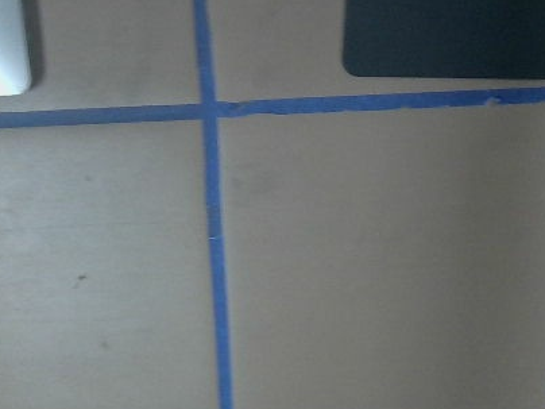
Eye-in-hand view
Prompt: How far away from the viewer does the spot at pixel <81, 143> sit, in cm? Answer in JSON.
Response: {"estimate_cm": 40.4}

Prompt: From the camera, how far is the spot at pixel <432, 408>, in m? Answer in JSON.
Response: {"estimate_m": 0.454}

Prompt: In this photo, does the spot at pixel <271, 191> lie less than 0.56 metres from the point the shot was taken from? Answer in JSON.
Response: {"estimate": true}

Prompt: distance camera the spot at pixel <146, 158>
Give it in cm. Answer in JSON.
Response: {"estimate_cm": 40.6}

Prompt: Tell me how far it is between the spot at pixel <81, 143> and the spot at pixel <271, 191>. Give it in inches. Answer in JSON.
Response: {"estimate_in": 5.0}

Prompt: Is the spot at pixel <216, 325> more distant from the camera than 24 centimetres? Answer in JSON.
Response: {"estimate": true}

